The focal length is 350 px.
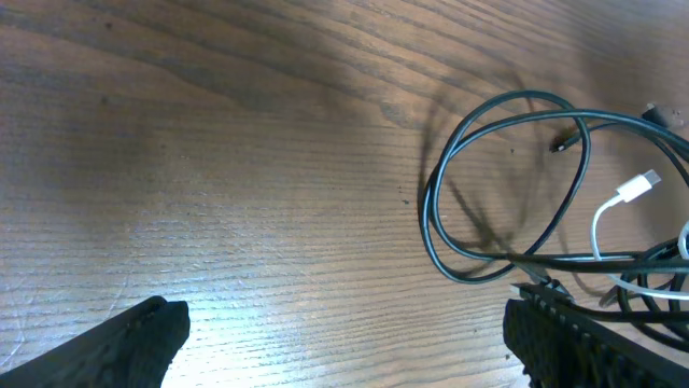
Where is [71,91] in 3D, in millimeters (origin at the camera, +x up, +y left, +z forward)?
(40, 108, 135)

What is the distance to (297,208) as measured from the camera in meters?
0.178

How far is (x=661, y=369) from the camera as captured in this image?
0.201 ft

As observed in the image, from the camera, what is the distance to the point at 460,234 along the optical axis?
231mm

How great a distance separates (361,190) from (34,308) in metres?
0.149

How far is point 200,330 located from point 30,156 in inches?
3.79

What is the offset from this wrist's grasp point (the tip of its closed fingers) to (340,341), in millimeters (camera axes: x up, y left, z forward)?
(-47, 3, 97)

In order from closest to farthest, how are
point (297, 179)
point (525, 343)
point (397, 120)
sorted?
point (525, 343) → point (297, 179) → point (397, 120)

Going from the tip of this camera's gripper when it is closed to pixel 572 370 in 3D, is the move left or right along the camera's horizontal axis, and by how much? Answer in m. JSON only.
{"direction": "right", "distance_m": 0.048}

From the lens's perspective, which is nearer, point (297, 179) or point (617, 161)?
point (297, 179)

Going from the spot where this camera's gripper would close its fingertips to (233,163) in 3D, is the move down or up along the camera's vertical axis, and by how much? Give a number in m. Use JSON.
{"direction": "up", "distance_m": 0.048}

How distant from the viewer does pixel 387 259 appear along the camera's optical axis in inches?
8.05

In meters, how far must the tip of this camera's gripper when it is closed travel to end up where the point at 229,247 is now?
0.088

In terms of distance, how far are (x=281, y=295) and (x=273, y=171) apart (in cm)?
6.2

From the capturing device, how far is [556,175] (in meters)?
0.277

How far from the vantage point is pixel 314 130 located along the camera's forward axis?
0.182 metres

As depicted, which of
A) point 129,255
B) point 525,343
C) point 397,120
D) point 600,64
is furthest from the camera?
point 600,64

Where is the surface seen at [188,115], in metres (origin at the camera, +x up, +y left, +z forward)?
(0.035, 0.070, 0.154)

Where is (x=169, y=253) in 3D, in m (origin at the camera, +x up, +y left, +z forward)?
(-0.026, 0.078, 0.152)

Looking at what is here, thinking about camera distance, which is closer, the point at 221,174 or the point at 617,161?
the point at 221,174

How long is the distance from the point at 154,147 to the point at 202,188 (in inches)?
1.02

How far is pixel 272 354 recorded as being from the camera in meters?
0.174

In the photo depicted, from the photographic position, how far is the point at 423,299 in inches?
8.57

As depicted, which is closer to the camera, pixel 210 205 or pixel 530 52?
pixel 210 205

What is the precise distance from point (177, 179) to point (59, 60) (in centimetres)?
6.1

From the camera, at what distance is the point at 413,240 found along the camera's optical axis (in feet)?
0.699

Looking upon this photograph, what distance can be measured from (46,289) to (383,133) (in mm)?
168
